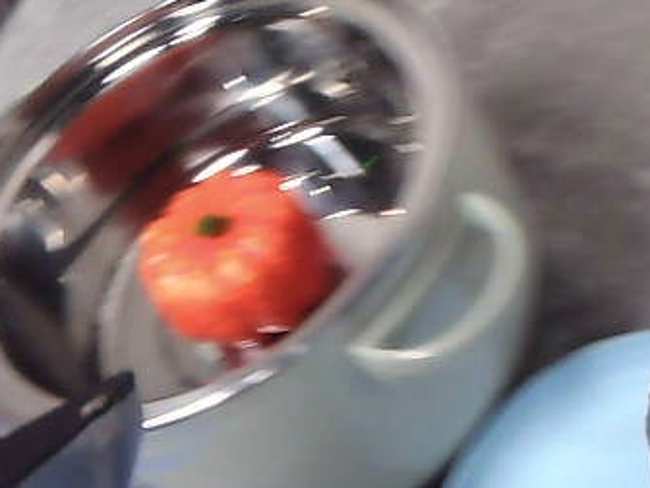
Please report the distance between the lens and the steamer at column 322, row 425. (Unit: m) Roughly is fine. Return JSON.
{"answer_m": 0.31}
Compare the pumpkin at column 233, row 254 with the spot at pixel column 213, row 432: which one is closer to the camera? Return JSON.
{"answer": "spot at pixel column 213, row 432"}
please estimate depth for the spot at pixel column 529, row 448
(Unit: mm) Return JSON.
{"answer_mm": 359}
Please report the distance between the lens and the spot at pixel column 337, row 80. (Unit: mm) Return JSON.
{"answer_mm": 413}
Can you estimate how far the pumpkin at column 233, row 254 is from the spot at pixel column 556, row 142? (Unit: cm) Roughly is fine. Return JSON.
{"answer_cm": 20}
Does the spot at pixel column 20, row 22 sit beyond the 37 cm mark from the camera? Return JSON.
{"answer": true}
